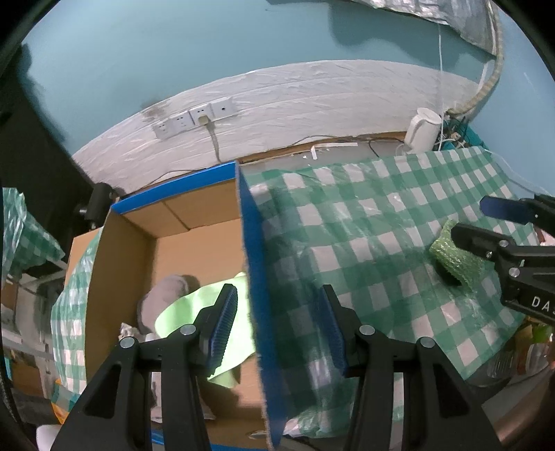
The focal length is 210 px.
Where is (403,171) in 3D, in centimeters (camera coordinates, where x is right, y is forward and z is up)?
(23.7, 33.2, 11.5)

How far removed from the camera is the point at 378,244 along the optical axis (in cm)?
28.4

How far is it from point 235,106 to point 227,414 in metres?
0.863

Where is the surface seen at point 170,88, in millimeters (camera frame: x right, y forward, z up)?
(-373, 557, 514)

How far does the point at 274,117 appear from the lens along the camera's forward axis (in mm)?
758

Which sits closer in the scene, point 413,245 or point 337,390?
point 337,390

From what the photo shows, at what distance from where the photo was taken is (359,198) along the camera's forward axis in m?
0.320

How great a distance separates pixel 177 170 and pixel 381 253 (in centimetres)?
92.6

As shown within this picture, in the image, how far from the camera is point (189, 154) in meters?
0.836

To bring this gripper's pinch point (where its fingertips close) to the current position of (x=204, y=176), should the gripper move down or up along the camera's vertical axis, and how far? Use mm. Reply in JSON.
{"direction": "up", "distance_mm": 105}

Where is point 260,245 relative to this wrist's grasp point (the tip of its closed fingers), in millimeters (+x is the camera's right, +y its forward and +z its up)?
(-20, 140, 20)

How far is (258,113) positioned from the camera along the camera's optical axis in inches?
28.74

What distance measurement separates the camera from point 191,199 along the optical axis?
0.279 m

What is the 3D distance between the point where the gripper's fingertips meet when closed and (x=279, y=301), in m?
0.137

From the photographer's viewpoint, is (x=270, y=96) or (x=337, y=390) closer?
(x=337, y=390)

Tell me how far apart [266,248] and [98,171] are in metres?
1.029

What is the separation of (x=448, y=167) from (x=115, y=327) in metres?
0.663

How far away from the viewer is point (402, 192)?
320 millimetres

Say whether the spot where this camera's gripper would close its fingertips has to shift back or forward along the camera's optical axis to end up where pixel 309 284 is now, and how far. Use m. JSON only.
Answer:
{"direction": "forward", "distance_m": 0.125}

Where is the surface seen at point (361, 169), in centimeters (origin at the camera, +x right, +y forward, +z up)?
(14.7, 33.5, 11.0)

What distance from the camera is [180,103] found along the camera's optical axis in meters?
0.618

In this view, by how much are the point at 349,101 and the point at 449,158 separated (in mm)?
538

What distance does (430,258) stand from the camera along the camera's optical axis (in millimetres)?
264

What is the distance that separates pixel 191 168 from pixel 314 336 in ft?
2.987

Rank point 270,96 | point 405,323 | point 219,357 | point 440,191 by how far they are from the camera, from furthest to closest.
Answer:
1. point 270,96
2. point 440,191
3. point 405,323
4. point 219,357

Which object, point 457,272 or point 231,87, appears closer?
point 457,272

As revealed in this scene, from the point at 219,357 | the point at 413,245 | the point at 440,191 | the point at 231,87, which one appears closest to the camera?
the point at 219,357
